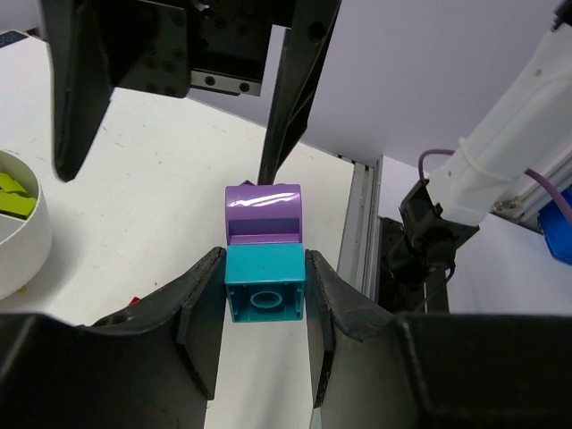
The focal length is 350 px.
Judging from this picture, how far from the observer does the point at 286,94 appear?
0.499 feet

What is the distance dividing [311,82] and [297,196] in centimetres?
6.2

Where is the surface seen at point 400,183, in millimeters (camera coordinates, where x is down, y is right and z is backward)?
(-65, 233, -671)

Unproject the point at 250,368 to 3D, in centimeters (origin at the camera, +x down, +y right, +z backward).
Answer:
(15.9, -3.0, -37.0)

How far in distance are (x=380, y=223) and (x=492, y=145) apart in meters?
0.262

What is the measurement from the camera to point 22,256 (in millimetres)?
314

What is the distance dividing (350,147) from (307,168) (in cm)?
14.7

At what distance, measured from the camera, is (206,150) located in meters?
0.579

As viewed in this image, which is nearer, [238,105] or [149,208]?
[149,208]

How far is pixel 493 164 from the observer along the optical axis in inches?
13.24

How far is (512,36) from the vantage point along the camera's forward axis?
0.533 meters

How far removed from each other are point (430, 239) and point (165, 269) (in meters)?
0.316

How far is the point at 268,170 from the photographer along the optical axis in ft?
0.512

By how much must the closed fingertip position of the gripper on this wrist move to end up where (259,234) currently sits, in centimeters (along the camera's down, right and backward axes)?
(-1.0, -0.3, 0.2)

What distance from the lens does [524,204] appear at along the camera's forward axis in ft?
2.209

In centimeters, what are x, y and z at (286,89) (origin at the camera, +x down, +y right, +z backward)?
(-5.5, 0.3, -15.2)

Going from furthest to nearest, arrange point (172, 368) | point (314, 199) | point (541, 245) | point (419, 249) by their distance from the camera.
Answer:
point (541, 245)
point (314, 199)
point (419, 249)
point (172, 368)

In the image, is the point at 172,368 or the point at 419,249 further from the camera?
the point at 419,249

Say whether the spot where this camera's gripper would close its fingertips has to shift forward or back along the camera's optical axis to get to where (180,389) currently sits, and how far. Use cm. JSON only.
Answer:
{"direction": "back", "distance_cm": 7.3}

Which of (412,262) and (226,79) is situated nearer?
(226,79)

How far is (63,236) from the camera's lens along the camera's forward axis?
1.338ft

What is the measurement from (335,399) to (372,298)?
0.420 m

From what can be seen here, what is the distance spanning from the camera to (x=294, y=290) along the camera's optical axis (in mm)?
146

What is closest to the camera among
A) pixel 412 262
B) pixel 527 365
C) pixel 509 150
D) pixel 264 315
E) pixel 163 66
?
pixel 527 365

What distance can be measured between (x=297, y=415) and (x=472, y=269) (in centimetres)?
38.2

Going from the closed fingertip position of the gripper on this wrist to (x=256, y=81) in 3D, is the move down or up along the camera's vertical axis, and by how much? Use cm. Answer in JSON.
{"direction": "up", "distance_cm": 9.6}

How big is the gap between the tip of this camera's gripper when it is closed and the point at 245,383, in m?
0.261
